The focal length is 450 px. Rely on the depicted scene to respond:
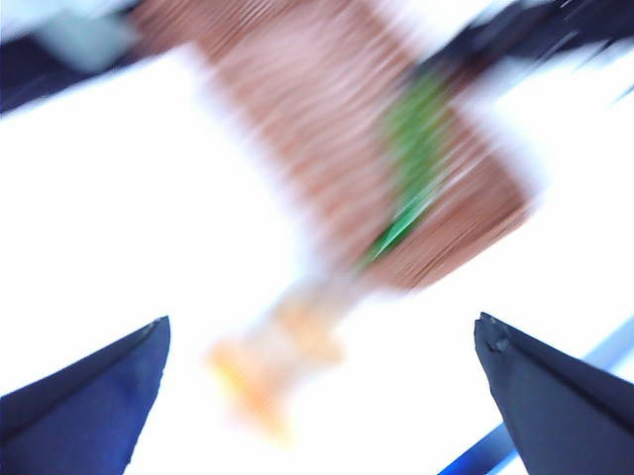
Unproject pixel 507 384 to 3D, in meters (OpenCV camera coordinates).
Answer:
(0.036, 0.029, 0.089)

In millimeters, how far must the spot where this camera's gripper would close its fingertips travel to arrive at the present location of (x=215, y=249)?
332

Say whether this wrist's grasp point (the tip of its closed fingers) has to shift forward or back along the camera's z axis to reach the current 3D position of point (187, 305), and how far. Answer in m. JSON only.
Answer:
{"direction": "forward", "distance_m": 0.291}

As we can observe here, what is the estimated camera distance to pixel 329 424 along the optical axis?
0.379 meters

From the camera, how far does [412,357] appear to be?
1.324 ft

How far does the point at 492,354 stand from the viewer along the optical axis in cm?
9.6

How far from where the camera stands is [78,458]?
65 mm

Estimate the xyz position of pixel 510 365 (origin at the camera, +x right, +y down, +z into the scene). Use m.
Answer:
(0.036, 0.025, 0.088)

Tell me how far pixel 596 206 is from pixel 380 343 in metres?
0.277

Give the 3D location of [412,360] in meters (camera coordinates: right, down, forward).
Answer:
(0.079, 0.110, 0.403)

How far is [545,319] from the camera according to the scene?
0.416 metres

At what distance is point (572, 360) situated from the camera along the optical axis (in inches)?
3.07

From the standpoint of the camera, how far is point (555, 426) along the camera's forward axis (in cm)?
7.0

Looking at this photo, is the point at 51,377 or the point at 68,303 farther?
the point at 68,303

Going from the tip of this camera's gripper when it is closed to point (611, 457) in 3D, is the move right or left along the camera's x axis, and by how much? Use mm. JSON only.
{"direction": "right", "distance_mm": 36}

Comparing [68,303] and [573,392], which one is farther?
[68,303]

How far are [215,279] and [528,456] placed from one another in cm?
38.3

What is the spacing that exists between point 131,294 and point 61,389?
38.8 centimetres

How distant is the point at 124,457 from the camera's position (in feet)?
0.244

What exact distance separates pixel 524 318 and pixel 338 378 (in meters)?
0.179

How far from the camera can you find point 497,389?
8.7 centimetres

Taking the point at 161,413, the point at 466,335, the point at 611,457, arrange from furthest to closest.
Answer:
the point at 466,335, the point at 161,413, the point at 611,457

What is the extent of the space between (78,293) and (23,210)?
11.9 cm

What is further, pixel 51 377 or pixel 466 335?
pixel 466 335

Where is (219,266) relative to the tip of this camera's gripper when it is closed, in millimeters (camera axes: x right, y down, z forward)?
(-103, 1, 306)

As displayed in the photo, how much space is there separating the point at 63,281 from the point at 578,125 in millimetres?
551

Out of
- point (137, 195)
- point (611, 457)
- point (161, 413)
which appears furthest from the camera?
point (137, 195)
